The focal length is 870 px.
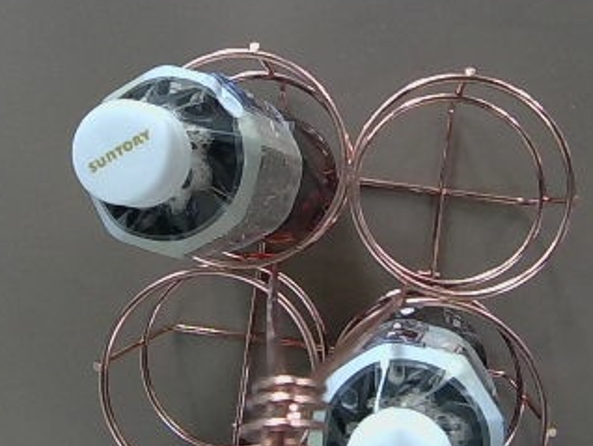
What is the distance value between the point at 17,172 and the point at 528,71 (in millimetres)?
276

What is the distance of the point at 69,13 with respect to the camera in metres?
0.46

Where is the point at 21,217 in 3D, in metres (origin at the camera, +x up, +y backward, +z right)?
(0.003, -0.469, -0.148)

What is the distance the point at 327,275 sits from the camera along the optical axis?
1.491 feet

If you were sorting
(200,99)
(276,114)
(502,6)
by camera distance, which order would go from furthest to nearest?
(502,6) → (276,114) → (200,99)

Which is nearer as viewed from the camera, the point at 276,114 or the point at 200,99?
the point at 200,99

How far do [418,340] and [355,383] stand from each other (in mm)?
28

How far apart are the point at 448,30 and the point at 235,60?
4.45 inches

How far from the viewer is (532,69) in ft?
1.45

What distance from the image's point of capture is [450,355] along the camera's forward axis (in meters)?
0.28

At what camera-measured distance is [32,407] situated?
47.0 cm

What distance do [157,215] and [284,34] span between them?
20.4 cm

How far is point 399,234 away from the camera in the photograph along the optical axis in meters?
0.45

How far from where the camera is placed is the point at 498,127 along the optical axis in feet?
1.46

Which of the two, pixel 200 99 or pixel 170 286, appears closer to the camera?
pixel 200 99

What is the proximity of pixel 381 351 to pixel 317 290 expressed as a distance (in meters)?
0.17

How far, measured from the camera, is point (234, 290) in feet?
1.51

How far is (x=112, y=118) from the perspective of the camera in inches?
9.82

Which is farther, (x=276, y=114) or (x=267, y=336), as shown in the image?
(x=267, y=336)

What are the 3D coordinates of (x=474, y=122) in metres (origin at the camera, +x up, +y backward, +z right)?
(0.052, -0.446, 0.092)

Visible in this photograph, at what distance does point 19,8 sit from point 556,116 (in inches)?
11.53

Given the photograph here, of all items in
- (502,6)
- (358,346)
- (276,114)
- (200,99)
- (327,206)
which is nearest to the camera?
(200,99)

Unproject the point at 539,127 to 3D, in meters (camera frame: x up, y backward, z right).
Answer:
(0.049, -0.443, 0.125)
